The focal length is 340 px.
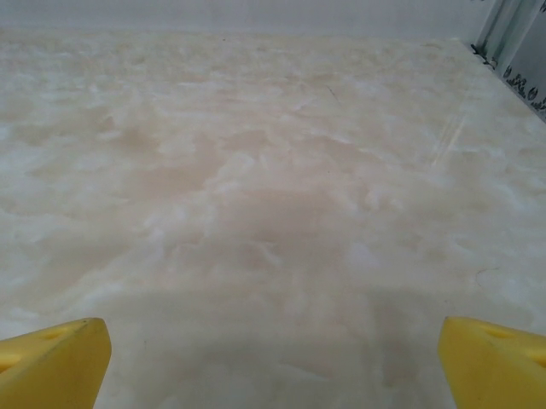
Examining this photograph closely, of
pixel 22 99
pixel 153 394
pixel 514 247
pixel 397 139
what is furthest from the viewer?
pixel 22 99

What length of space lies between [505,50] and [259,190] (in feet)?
1.343

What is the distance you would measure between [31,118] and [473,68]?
42.5 centimetres

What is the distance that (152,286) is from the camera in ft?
0.547

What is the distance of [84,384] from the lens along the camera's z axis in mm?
83

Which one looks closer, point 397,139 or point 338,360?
point 338,360

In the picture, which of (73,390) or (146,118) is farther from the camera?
(146,118)

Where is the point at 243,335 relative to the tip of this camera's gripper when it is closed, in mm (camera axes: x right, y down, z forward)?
(-14, 22, 58)

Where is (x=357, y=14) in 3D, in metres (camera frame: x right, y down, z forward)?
(0.106, -0.245, 0.421)

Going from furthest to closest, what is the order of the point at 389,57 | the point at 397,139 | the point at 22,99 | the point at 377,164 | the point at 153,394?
1. the point at 389,57
2. the point at 22,99
3. the point at 397,139
4. the point at 377,164
5. the point at 153,394

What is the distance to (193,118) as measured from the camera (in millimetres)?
270

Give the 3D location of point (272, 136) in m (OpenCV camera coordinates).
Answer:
(0.000, -0.055, 0.257)

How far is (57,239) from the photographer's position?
0.605ft

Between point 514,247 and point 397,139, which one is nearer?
point 514,247

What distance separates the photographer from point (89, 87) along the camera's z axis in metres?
0.300

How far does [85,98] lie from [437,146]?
0.294 m

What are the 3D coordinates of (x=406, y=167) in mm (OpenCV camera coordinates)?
(95, -29, 238)

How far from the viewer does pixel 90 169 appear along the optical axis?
0.225m

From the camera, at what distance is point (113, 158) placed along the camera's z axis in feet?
0.766

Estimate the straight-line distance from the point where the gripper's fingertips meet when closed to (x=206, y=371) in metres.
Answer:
0.065

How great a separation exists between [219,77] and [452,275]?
26.0 centimetres

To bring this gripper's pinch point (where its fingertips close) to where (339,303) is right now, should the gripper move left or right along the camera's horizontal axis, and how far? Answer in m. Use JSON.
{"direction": "right", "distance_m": 0.032}

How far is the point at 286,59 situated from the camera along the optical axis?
0.354m

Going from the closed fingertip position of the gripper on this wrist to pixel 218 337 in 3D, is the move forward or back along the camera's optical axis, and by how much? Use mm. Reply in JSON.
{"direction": "forward", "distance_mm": 57}

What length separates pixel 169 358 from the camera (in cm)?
14.4

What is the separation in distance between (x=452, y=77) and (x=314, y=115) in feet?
0.555

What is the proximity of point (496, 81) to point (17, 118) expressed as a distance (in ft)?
1.444
